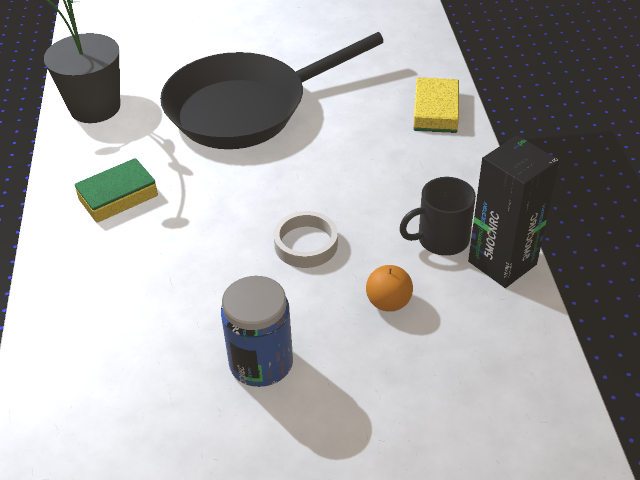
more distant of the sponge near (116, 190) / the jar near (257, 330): sponge
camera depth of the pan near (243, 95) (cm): 157
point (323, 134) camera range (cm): 150
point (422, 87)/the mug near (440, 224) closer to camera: mug near (440, 224)
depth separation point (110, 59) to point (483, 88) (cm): 117
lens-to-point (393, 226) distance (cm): 134
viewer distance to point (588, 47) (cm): 277
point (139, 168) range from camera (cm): 140
